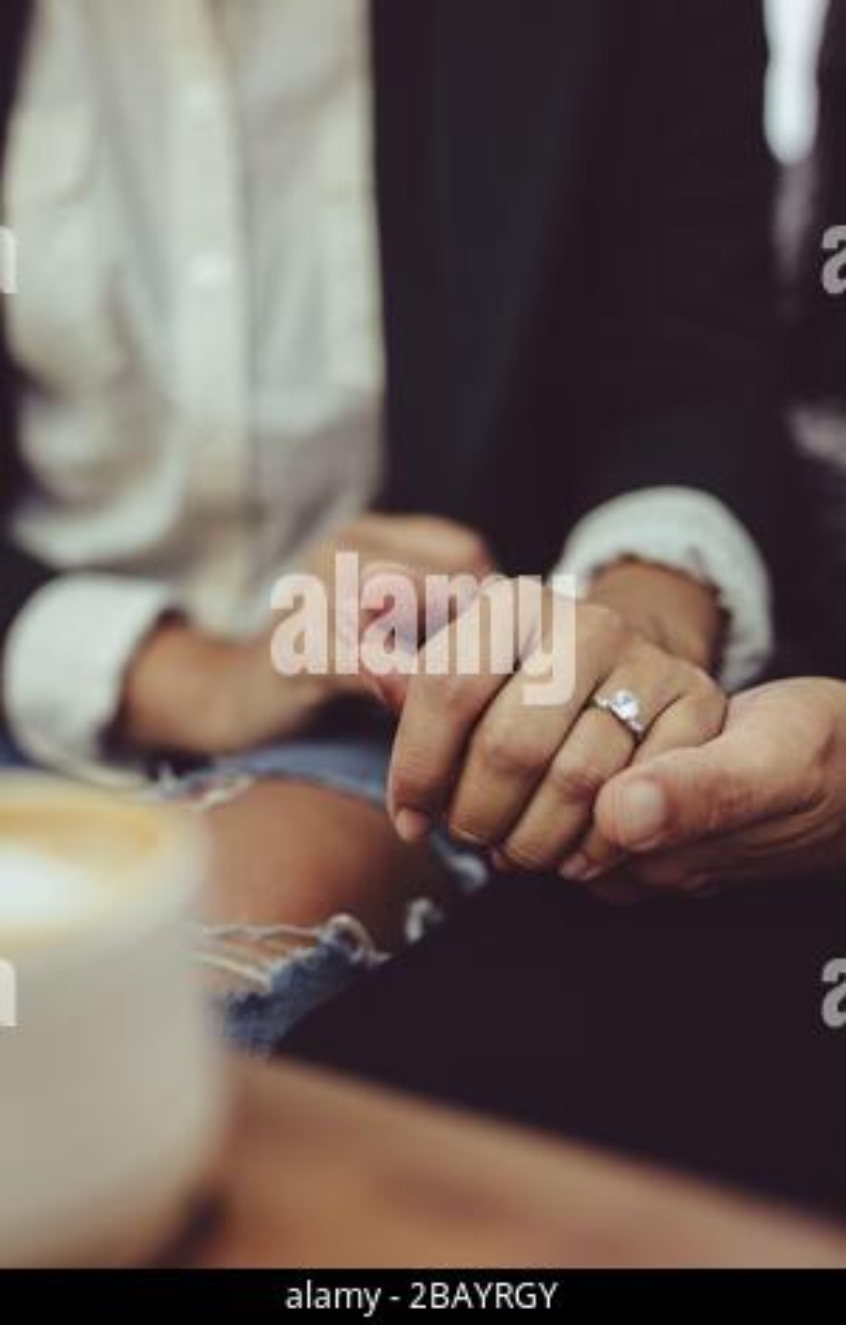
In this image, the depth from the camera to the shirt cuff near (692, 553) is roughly 0.836 m.
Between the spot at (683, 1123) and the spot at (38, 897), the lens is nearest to the spot at (38, 897).
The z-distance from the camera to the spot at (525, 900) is 0.761 m.
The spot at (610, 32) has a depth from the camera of 0.888 m.
